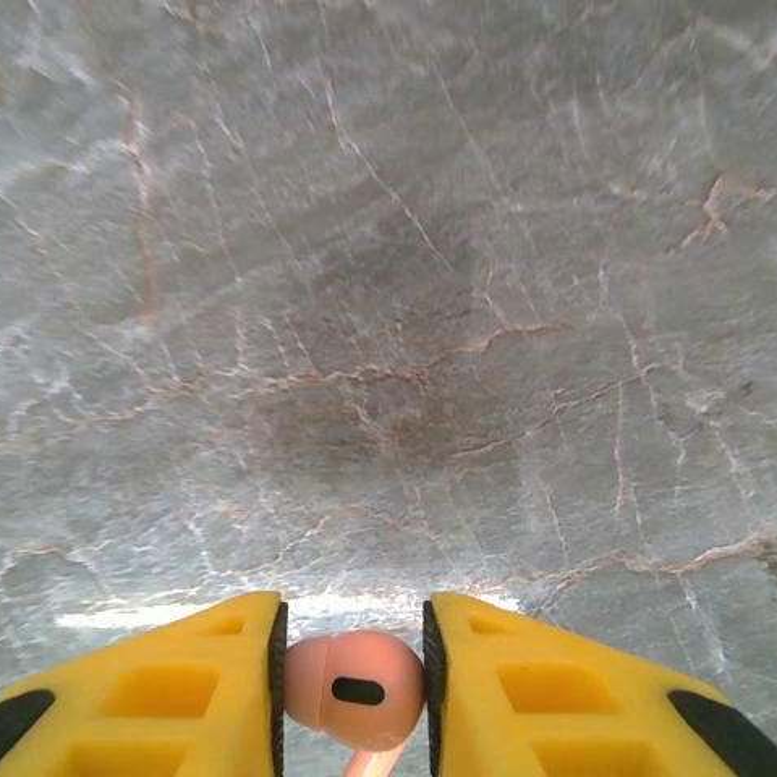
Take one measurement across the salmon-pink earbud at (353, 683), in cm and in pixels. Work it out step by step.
True size ≈ 1.7 cm
Endpoints: (353, 632), (353, 747)
Size in the image = 747 - 632 = 115 px
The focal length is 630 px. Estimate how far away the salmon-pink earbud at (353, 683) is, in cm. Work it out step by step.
Depth = focal length · true size / size in the image = 630 · 1.7 / 115 = 9.3 cm
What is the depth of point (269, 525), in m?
0.132
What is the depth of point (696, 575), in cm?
12.8
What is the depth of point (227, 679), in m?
0.066
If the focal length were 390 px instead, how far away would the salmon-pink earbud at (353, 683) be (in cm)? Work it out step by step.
Depth = focal length · true size / size in the image = 390 · 1.7 / 115 = 5.8 cm
